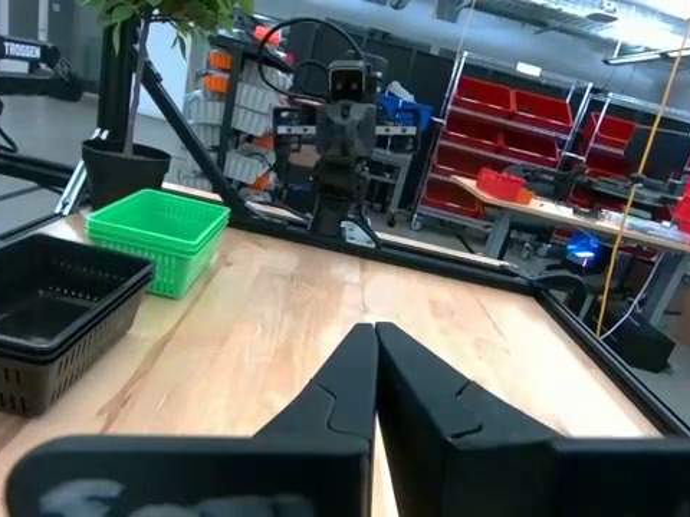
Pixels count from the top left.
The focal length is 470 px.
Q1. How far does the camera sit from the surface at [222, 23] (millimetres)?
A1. 604 mm

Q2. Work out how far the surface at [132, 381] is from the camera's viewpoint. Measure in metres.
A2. 0.345 m

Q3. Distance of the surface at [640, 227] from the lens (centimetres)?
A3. 254.9 cm

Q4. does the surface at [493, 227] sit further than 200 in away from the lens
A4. no

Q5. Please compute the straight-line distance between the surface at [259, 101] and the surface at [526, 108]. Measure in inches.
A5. 90.0 in

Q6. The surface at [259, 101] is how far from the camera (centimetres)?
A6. 251.1 cm

